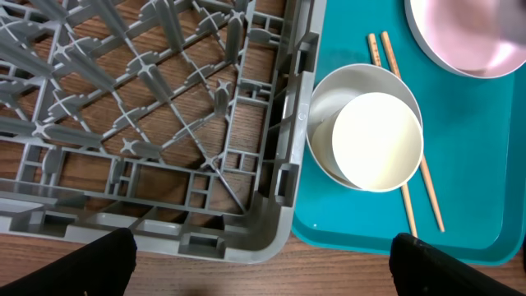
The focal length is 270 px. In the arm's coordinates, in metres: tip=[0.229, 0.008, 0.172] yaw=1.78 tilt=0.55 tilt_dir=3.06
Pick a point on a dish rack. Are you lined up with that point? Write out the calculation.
Dish rack: at (50, 210)
Spot straight below the gripper: (231, 195)
Offset right in the picture ≈ -0.124 m
Offset up in the picture ≈ -0.003 m
Picture right, in the arm's axes = (cos(yaw), sin(yaw)) = (cos(1.78), sin(1.78)) = (-0.208, 0.978)
Picture up, in the arm's axes = (-sin(yaw), cos(yaw)) = (-0.978, -0.208)
Move = offset right × picture right + offset up × picture up = -0.124 × (-0.208, 0.978) + (-0.003) × (-0.978, -0.208) = (0.029, -0.121) m
Target = tip + move = (0.229, 0.008) + (0.029, -0.121) = (0.258, -0.113) m
Distance to move = √(0.029² + (-0.121)²) = 0.124 m
Lined up (within 0.02 m)? 0.124 ≥ 0.02, so no
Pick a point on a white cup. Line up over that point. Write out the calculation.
White cup: at (367, 139)
Spot straight below the gripper: (231, 195)
Offset right in the picture ≈ 0.099 m
Offset up in the picture ≈ 0.051 m
Picture right, in the arm's axes = (cos(yaw), sin(yaw)) = (cos(1.78), sin(1.78)) = (-0.208, 0.978)
Picture up, in the arm's axes = (-sin(yaw), cos(yaw)) = (-0.978, -0.208)
Move = offset right × picture right + offset up × picture up = 0.099 × (-0.208, 0.978) + 0.051 × (-0.978, -0.208) = (-0.070, 0.086) m
Target = tip + move = (0.229, 0.008) + (-0.070, 0.086) = (0.159, 0.094) m
Distance to move = √((-0.070)² + 0.086²) = 0.111 m
Lined up already (within 0.02 m)? 0.111 ≥ 0.02, so no
